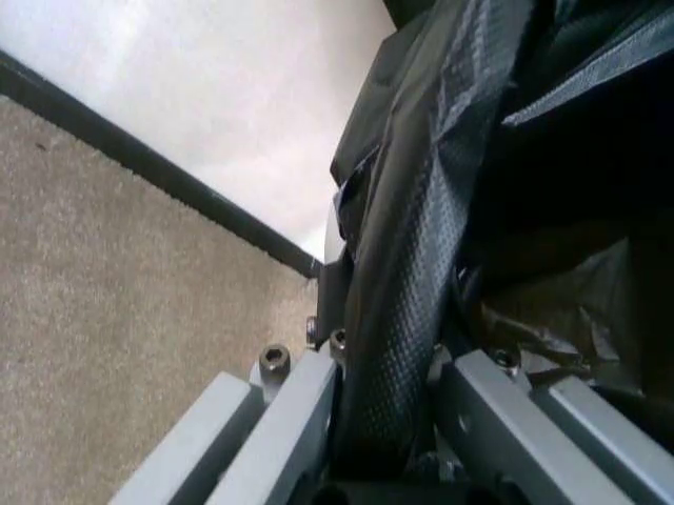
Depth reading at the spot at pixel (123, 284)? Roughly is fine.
46 cm.
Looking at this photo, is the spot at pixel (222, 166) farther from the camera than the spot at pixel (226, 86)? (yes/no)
Yes.
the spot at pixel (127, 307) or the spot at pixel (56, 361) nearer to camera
The spot at pixel (56, 361).
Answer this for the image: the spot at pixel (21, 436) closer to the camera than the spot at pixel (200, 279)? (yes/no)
Yes.
